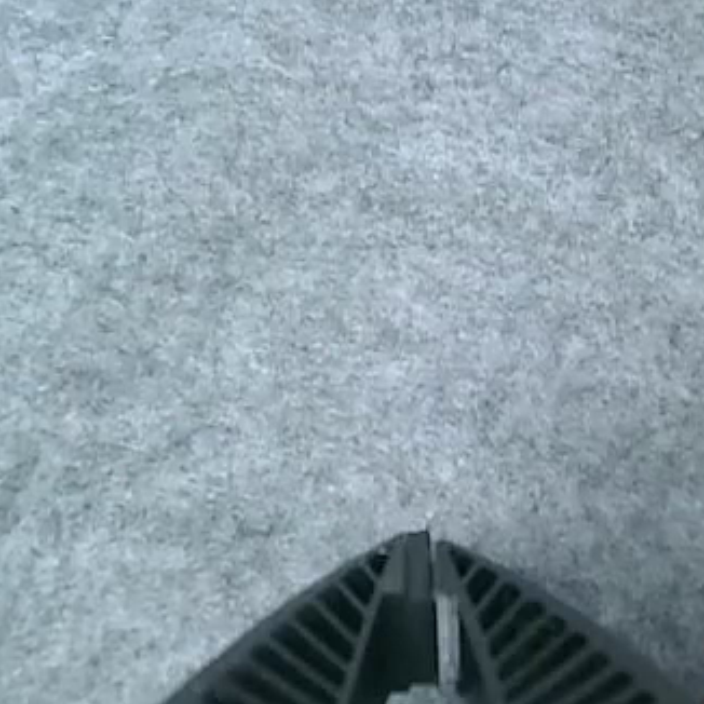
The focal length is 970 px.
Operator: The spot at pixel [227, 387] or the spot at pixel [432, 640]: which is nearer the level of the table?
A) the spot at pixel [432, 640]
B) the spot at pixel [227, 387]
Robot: B
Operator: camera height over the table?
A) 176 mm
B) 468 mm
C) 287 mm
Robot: A
